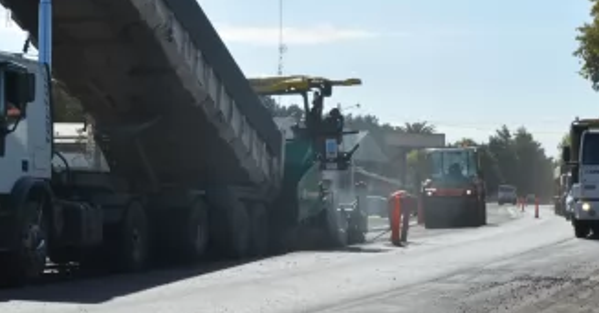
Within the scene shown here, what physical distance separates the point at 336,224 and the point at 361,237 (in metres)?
1.99

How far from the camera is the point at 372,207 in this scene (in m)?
49.7

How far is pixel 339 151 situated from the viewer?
28.7 meters

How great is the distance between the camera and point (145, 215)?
2145cm

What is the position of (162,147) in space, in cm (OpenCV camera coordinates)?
(-244, -16, 2268)

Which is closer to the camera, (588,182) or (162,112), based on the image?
(162,112)

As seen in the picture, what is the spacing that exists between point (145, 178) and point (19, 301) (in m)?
7.84

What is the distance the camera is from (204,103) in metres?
21.7

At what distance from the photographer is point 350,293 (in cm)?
1601

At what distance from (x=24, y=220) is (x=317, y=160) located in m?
12.2

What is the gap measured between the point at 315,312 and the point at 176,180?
10.1 metres

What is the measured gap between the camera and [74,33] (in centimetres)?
1976

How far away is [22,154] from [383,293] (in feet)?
17.1

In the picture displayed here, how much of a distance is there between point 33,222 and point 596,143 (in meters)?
18.5

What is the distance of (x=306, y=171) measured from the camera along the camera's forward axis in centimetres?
2774

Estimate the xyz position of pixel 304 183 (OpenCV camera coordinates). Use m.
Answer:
(0.12, 0.60, 27.91)

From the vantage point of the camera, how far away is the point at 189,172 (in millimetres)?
23616

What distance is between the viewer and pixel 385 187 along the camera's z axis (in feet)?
224

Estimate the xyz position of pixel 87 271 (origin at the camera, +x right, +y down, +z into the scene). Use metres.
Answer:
(-3.45, 1.87, 20.67)

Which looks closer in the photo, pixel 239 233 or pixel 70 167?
pixel 70 167

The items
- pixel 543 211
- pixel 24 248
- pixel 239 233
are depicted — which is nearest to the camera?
pixel 24 248

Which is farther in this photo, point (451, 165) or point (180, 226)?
point (451, 165)

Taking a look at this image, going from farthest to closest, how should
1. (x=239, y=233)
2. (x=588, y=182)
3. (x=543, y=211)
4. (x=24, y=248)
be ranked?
(x=543, y=211) > (x=588, y=182) > (x=239, y=233) > (x=24, y=248)
